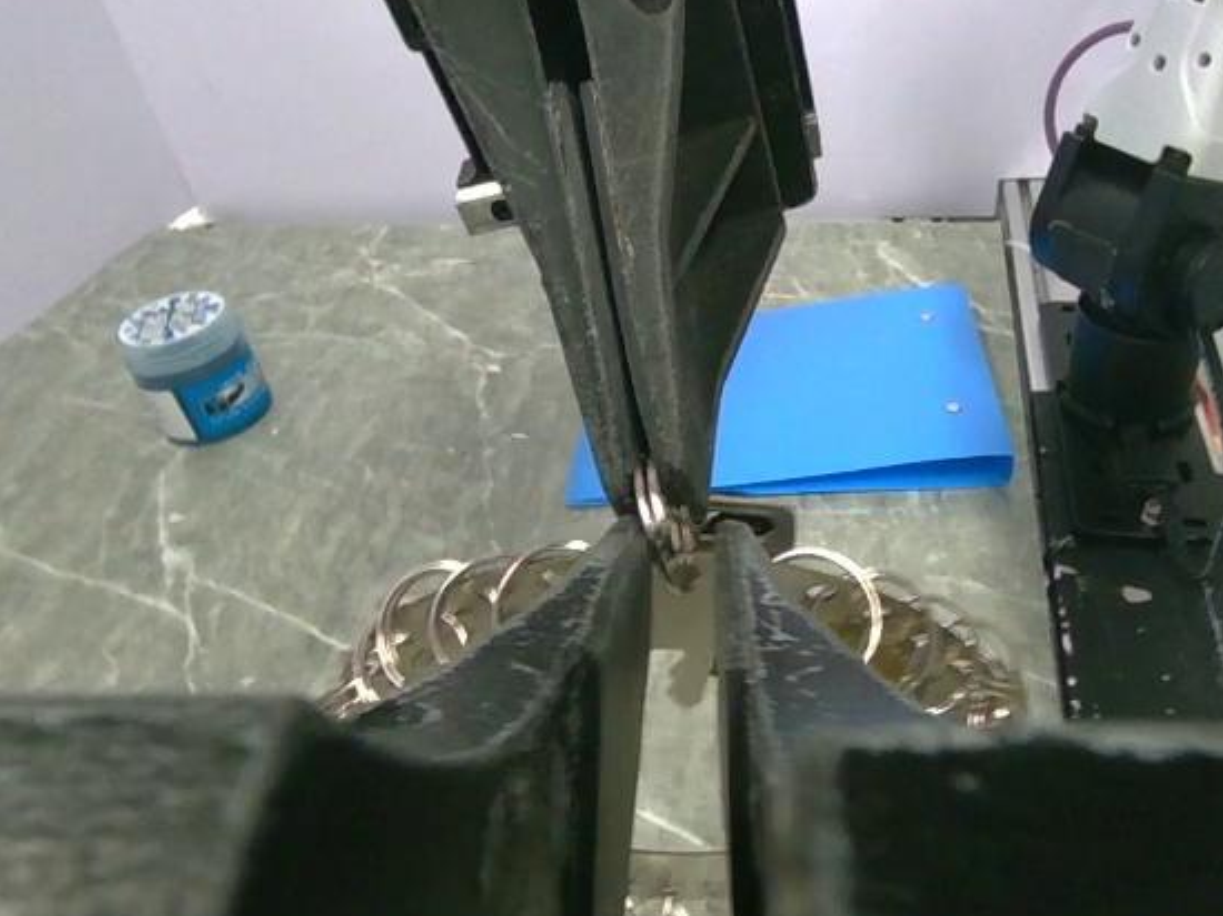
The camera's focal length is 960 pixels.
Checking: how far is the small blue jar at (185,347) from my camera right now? Roughly 53.2 cm from the viewpoint.
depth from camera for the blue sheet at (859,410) Close to 51.0 cm.
